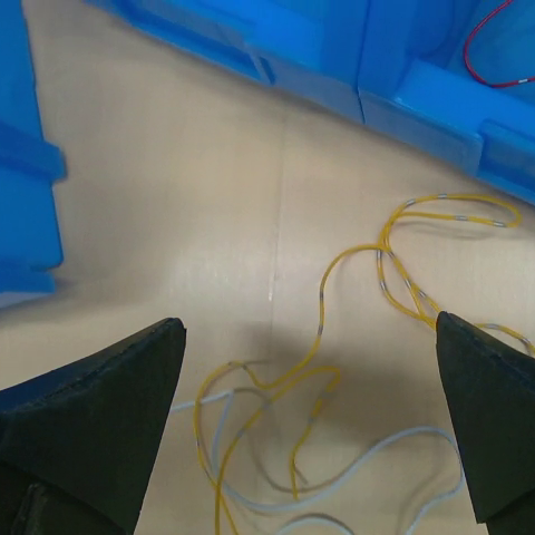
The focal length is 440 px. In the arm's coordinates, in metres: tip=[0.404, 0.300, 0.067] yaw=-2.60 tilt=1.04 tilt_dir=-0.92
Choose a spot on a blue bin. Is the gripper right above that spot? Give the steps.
Blue bin: pixel (13, 166)
Going straight down, the gripper lands at: (329, 330)
Error right in the picture: about -0.129 m
Error up in the picture: about 0.071 m
Picture right, in the arm's axes = (cos(yaw), sin(yaw)) = (cos(-2.60), sin(-2.60)) = (-0.857, -0.516)
Picture up, in the arm's axes = (-sin(yaw), cos(yaw)) = (0.516, -0.857)
Move = error right * picture right + error up * picture up = -0.129 * (-0.857, -0.516) + 0.071 * (0.516, -0.857) = (0.147, 0.006) m
Target = tip + move = (0.404, 0.300) + (0.147, 0.006) = (0.551, 0.306) m
Length of the move = sqrt(0.147^2 + 0.006^2) = 0.147 m
Lined up (within 0.02 m)? 0.147 >= 0.02, so no
